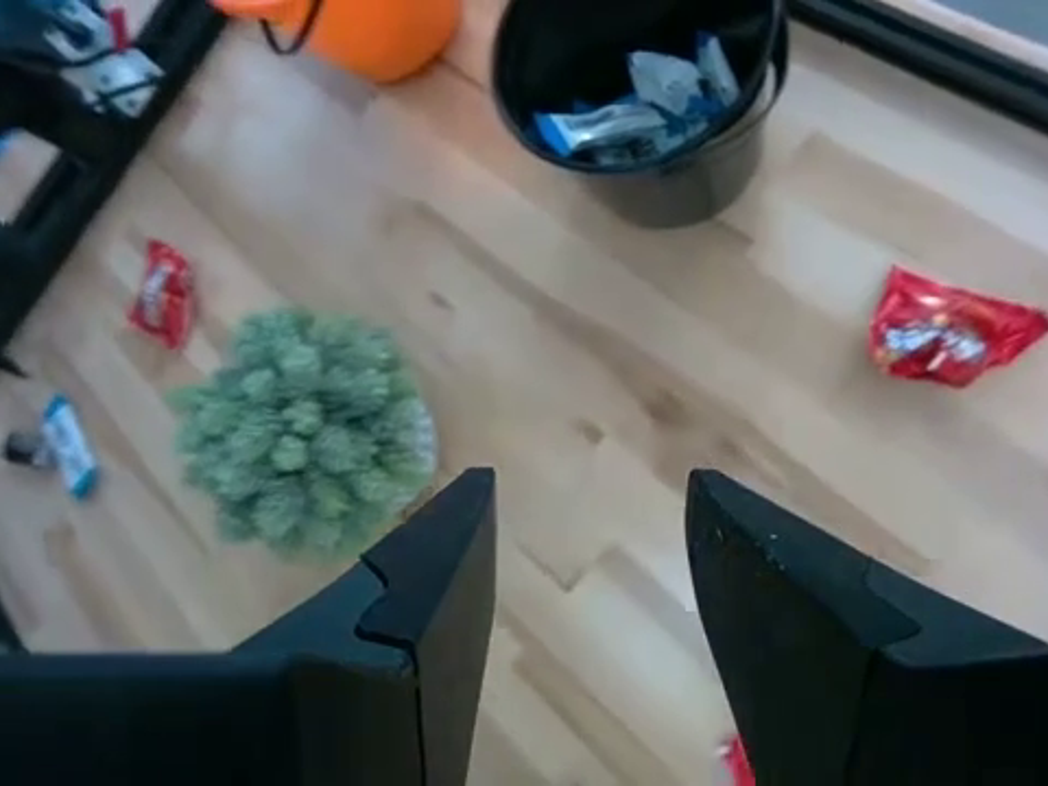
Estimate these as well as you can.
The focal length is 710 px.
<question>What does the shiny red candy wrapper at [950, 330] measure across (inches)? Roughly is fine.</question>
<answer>Approx. 2in</answer>
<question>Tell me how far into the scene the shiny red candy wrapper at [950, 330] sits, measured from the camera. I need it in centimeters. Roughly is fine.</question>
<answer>Approx. 35cm</answer>
